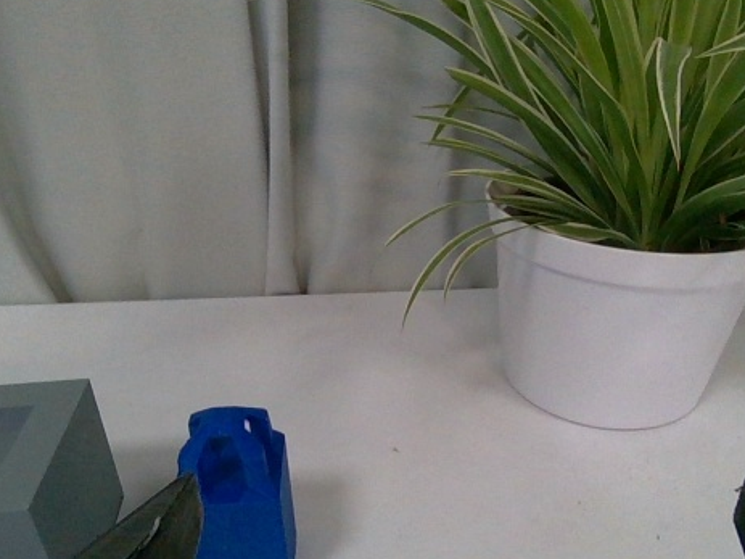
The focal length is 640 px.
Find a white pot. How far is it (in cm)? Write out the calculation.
Pixel: (620, 339)
Endpoints: (500, 325), (729, 336)
Size in the image = √((729 - 500)² + (336 - 325)²) = 229 px
Actual size ≈ 14.3 cm
Distance from the camera = focal length × actual size / size in the image = 640 × 14.3 / 229 = 40.0 cm
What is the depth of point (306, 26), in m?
0.46
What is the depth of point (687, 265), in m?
0.33
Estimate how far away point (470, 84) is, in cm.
33.9
